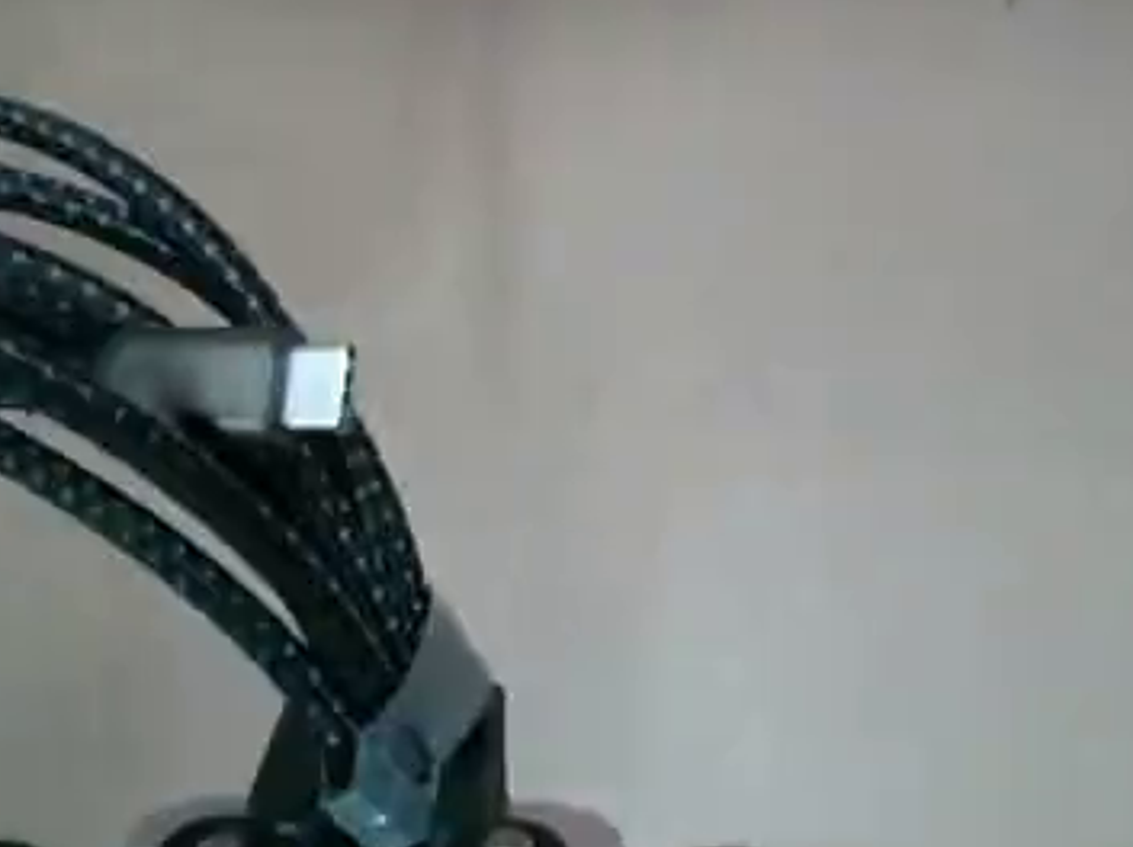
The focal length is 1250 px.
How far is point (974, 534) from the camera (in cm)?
34.6
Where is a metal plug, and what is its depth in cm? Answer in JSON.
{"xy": [271, 380], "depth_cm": 14.0}
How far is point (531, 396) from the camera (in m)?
0.355
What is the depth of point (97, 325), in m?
0.138
